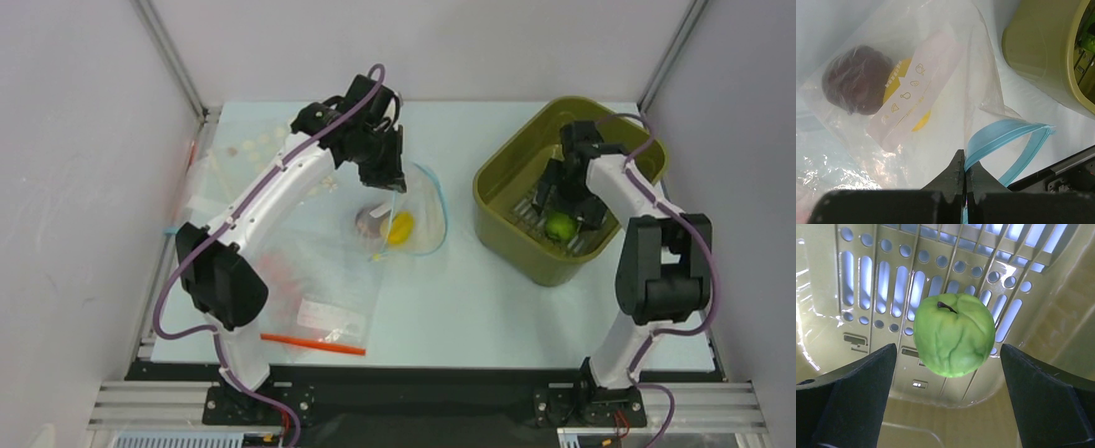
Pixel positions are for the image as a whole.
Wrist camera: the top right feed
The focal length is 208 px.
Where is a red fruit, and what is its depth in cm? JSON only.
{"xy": [857, 78], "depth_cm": 27.1}
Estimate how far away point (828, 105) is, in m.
0.280
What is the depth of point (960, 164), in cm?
11.3
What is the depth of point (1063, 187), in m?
0.538
